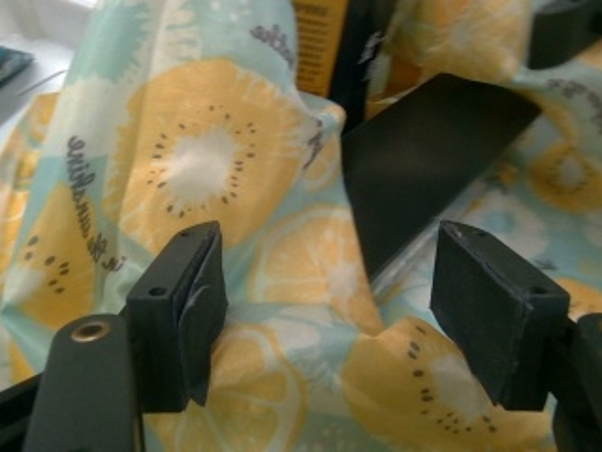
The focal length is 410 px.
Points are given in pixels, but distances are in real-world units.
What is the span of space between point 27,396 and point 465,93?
0.202 m

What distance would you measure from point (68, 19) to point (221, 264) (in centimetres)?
25.2

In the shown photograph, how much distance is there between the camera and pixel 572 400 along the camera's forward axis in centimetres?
6.2

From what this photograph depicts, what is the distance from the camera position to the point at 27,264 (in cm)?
9.7

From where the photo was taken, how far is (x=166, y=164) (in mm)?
109

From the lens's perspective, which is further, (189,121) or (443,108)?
(443,108)

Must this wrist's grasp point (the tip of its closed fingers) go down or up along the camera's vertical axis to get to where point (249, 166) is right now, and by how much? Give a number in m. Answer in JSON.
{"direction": "up", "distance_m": 0.024}

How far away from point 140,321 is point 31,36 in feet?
0.978

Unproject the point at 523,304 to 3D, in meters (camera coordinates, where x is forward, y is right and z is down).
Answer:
(0.067, 0.036, 0.013)

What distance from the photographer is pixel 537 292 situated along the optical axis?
0.068 metres

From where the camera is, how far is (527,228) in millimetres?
205

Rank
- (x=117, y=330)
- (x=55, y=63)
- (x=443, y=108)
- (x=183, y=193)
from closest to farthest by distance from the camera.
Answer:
(x=117, y=330) → (x=183, y=193) → (x=443, y=108) → (x=55, y=63)

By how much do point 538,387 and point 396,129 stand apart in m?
0.129

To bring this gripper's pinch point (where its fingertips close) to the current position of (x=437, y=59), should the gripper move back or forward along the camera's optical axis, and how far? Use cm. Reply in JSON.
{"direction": "forward", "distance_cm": 8.5}

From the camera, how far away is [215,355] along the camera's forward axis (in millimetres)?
88

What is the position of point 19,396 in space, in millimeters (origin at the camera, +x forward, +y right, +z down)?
(62, -44, 27)

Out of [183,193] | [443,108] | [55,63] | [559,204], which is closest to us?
[183,193]

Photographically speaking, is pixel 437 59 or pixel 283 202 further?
pixel 437 59

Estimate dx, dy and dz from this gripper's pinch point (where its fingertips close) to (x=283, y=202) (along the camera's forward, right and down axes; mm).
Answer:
(7, -12, -14)

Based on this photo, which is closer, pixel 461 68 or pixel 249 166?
pixel 249 166

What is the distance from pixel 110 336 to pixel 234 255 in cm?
4.6

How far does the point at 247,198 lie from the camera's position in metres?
0.112

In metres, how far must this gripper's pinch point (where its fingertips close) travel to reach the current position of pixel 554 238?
0.147

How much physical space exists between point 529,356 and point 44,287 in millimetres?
106

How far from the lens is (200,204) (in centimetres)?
10.6

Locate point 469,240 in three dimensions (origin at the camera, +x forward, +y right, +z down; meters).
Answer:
(0.086, 0.035, 0.003)

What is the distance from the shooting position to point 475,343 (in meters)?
0.080
